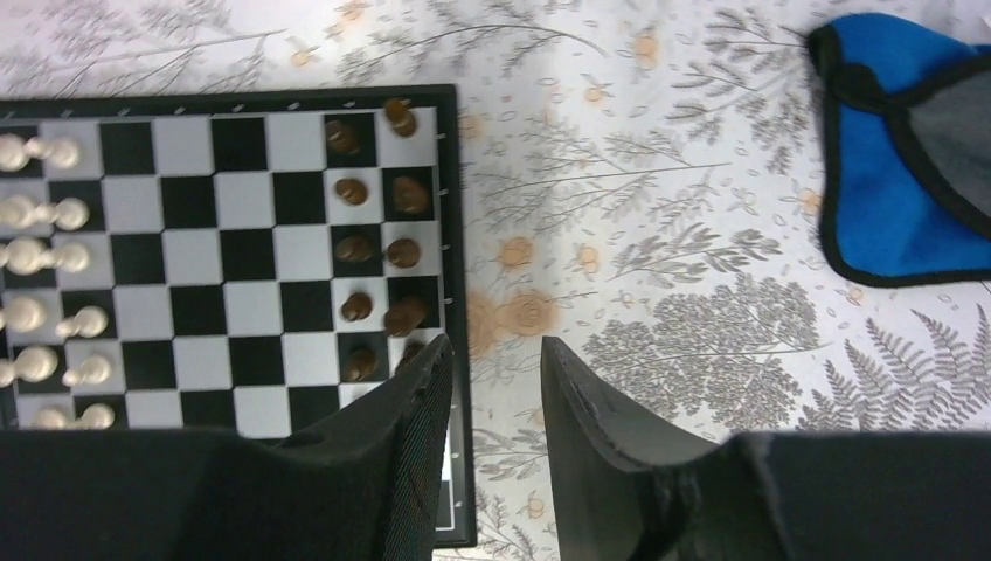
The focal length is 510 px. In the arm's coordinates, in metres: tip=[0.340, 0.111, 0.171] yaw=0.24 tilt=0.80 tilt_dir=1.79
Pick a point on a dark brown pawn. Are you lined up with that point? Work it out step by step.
Dark brown pawn: pixel (401, 116)
Going straight down, the gripper lands at: (496, 295)
Gap right in the picture ≈ -0.048 m
Gap up in the picture ≈ 0.097 m
Picture right, in the arm's axes = (cos(yaw), sin(yaw)) = (cos(0.24), sin(0.24)) = (0.971, 0.238)
Picture up, in the arm's axes = (-sin(yaw), cos(yaw)) = (-0.238, 0.971)
Move = gap right × picture right + gap up × picture up = -0.048 × (0.971, 0.238) + 0.097 × (-0.238, 0.971) = (-0.070, 0.083) m
Goal = tip + move = (0.340, 0.111) + (-0.070, 0.083) = (0.270, 0.194) m
Length of the move = √((-0.070)² + 0.083²) = 0.109 m
Lined up (within 0.02 m)? 0.109 ≥ 0.02, so no
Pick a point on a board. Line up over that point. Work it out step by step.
Board: pixel (208, 172)
Going straight down, the gripper lands at: (496, 295)
Gap right in the picture ≈ -0.164 m
Gap up in the picture ≈ 0.074 m
Picture right, in the arm's axes = (cos(yaw), sin(yaw)) = (cos(0.24), sin(0.24)) = (0.971, 0.238)
Picture up, in the arm's axes = (-sin(yaw), cos(yaw)) = (-0.238, 0.971)
Move = gap right × picture right + gap up × picture up = -0.164 × (0.971, 0.238) + 0.074 × (-0.238, 0.971) = (-0.177, 0.033) m
Goal = tip + move = (0.340, 0.111) + (-0.177, 0.033) = (0.163, 0.144) m
Length of the move = √((-0.177)² + 0.033²) = 0.180 m
Already lined up (within 0.02 m)? 0.180 ≥ 0.02, so no
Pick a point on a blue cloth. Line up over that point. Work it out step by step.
Blue cloth: pixel (899, 242)
Going straight down, the gripper lands at: (496, 295)
Gap right in the picture ≈ 0.243 m
Gap up in the picture ≈ 0.031 m
Picture right, in the arm's axes = (cos(yaw), sin(yaw)) = (cos(0.24), sin(0.24)) = (0.971, 0.238)
Picture up, in the arm's axes = (-sin(yaw), cos(yaw)) = (-0.238, 0.971)
Move = gap right × picture right + gap up × picture up = 0.243 × (0.971, 0.238) + 0.031 × (-0.238, 0.971) = (0.229, 0.088) m
Goal = tip + move = (0.340, 0.111) + (0.229, 0.088) = (0.569, 0.199) m
Length of the move = √(0.229² + 0.088²) = 0.245 m
Already lined up (within 0.02 m)? 0.245 ≥ 0.02, so no
